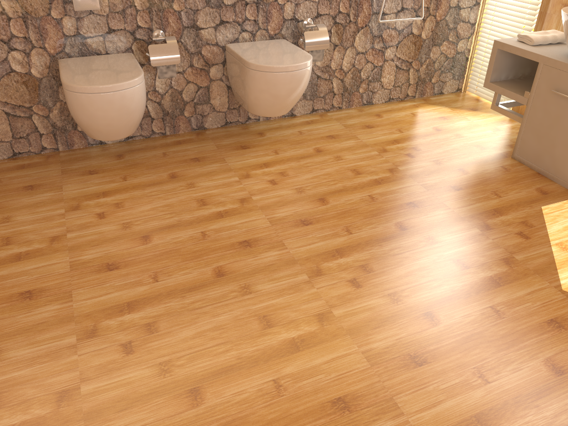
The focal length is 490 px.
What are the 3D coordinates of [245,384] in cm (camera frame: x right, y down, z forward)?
(-11, 51, 146)

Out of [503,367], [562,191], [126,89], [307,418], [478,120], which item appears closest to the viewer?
[307,418]

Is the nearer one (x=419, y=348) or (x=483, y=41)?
(x=419, y=348)

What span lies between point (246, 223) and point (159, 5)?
1.28 metres

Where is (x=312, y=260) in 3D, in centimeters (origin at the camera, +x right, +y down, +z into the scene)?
(11, 19, 197)

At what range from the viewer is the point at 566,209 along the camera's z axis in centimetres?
231

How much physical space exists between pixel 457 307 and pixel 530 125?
1.36 metres

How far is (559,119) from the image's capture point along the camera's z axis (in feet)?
8.00

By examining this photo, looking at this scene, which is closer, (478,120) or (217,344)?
(217,344)

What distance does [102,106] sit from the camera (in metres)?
2.21

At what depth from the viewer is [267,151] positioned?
2796 mm

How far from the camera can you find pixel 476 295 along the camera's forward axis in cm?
181

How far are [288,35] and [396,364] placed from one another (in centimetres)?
208

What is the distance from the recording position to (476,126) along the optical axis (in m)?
3.14

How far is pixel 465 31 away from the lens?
11.1 ft

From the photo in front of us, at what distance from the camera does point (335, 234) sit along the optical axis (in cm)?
212

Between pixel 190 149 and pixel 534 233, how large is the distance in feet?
5.94

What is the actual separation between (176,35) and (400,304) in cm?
186

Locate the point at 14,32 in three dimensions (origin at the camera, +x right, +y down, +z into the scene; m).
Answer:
(-1.30, -0.87, 2.36)

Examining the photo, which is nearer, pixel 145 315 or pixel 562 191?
pixel 145 315

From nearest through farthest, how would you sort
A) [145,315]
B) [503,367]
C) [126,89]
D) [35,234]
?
[503,367]
[145,315]
[35,234]
[126,89]

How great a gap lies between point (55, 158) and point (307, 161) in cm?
138

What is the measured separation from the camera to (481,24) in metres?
3.42
